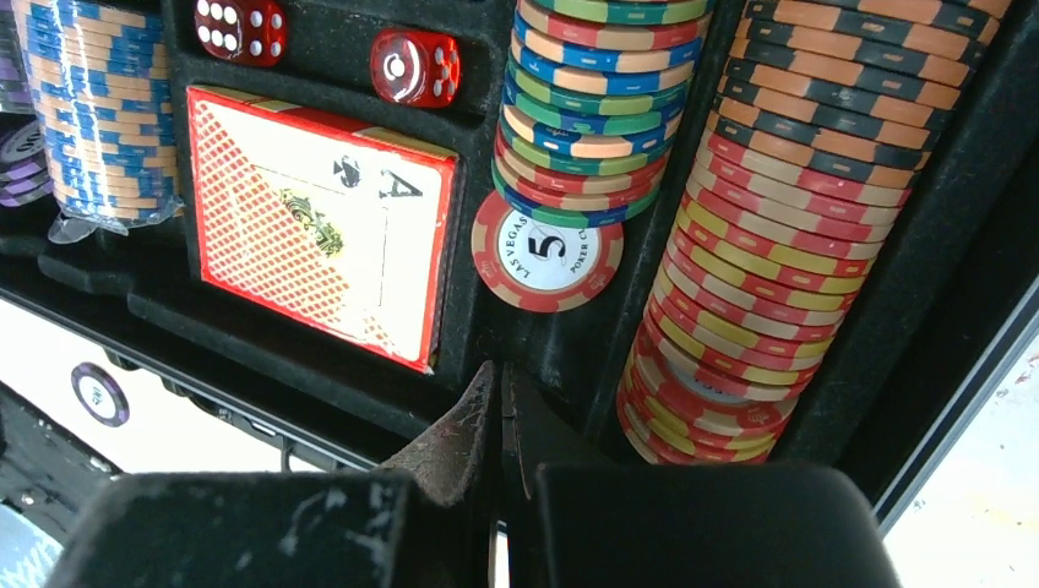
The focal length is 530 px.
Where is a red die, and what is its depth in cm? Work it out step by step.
Location: (417, 64)
Endpoints: (370, 68), (460, 68)
Apparent size = 460 - 370 = 90 px
Real size ≈ 2.3 cm
Depth = focal length · real size / apparent size = 530 · 2.3 / 90 = 13.5 cm
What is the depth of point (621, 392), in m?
0.134
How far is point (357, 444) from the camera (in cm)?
15.6
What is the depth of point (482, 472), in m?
0.074
